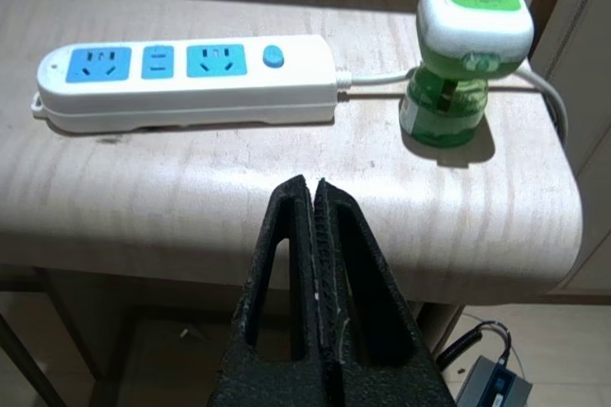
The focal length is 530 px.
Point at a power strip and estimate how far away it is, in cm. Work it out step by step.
Location: (119, 87)
Endpoints: (39, 90), (336, 76)
Apparent size = √((336 − 39)² + (90 − 76)²) = 297 px
Physical size ≈ 16.7 cm
Depth = focal length × physical size ÷ apparent size = 530 × 16.7 ÷ 297 = 29.8 cm
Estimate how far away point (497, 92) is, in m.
0.343
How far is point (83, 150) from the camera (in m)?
0.309
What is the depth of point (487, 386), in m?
0.995
